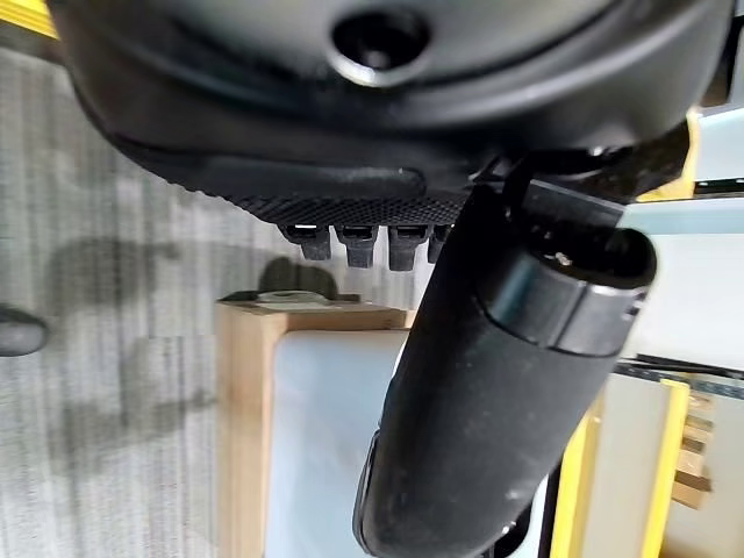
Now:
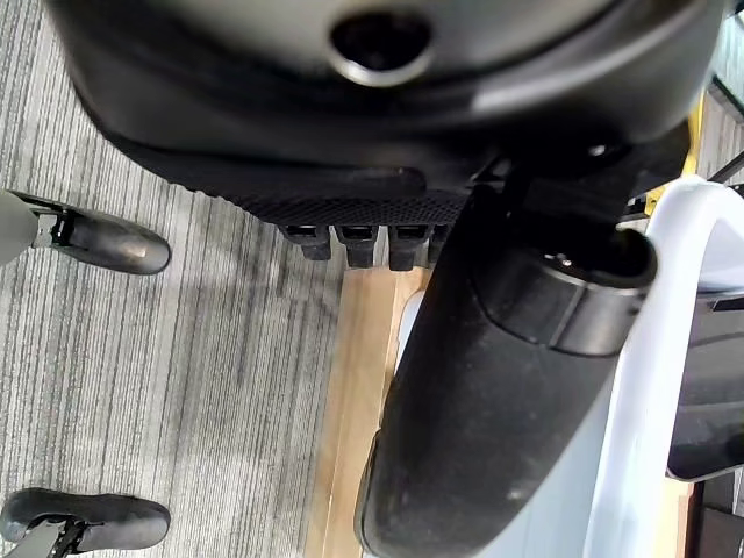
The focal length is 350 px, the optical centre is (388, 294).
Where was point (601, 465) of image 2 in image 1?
hidden
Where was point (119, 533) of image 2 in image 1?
out of view
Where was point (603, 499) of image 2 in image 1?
hidden
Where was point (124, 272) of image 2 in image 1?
out of view
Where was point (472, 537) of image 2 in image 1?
on the gripper
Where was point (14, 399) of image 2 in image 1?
out of view
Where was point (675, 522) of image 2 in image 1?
hidden
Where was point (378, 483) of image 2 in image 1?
on the gripper
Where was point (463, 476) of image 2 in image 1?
on the gripper
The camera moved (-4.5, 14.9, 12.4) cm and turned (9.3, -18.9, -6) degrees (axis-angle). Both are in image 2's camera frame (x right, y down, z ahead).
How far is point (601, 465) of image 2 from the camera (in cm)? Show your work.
In image 1: hidden, so can't triangulate
Depth by eye: about 19.9 cm
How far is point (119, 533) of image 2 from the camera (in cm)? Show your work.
In image 1: out of view, so can't triangulate
Depth by eye: about 46.7 cm
